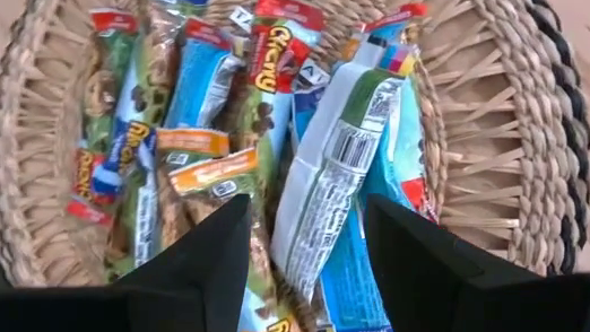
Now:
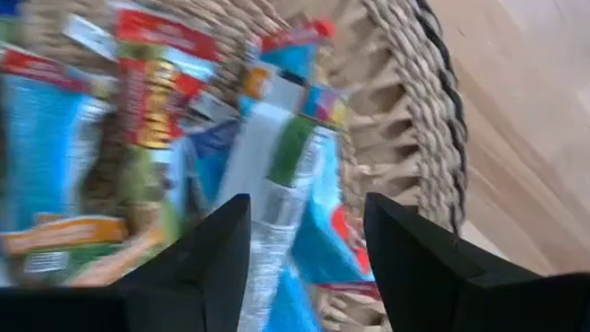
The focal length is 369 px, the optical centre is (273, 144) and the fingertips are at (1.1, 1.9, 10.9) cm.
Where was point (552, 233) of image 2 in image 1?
out of view
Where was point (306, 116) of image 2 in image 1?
[381, 70]
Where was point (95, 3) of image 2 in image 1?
out of view
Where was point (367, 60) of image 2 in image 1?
[471, 50]
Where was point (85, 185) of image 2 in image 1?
[215, 117]
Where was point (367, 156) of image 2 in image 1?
[461, 144]
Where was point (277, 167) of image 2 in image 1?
[350, 109]
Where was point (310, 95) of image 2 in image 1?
[387, 52]
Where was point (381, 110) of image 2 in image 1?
[481, 100]
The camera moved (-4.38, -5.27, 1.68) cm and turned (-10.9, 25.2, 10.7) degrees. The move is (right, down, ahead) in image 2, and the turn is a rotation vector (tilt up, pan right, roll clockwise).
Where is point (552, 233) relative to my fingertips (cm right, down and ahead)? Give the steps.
Same point in image 1: out of view, so can't triangulate
Depth by eye ~ 21.7 cm
Right of the camera ~ 16.6 cm
Down from the camera ~ 5.3 cm
Offset = (right, down, depth) - fingertips = (16.6, 5.3, 21.7) - (1.1, 1.9, 10.9) = (15.5, 3.4, 10.8) cm
If I closed now, would that point be between the fingertips? no
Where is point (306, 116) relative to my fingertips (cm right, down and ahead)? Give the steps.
Same point in image 1: (381, 70)
Lens distortion: small
With the camera's turn undone = (381, 70) rotated by (10.9, -25.2, -10.7) degrees = (194, -9)
Disparity in y = -9 - 116 = -125 px
Pixels from centre = -9 - 144 = -153 px
Depth = (focal length * move down - pixels from centre * move ahead) / disparity = (369 * (-5.27) - (-153) * 1.68) / (-125) = (-1944.63 - (-257.04)) / (-125) = -1687.59 / (-125) = 13.5 cm
Right of the camera = (x - centre x) * depth / focal length = (306 - 273) * 13.5 / 369 = 1.2 cm
Down from the camera = (y - centre y) * depth / focal length = (116 - 144) * 13.5 / 369 = -1.0 cm
Offset = (right, down, depth) - fingertips = (1.2, -1.0, 13.5) - (1.1, 1.9, 10.9) = (0.1, -2.9, 2.6) cm
If I closed now, would that point be between the fingertips? no
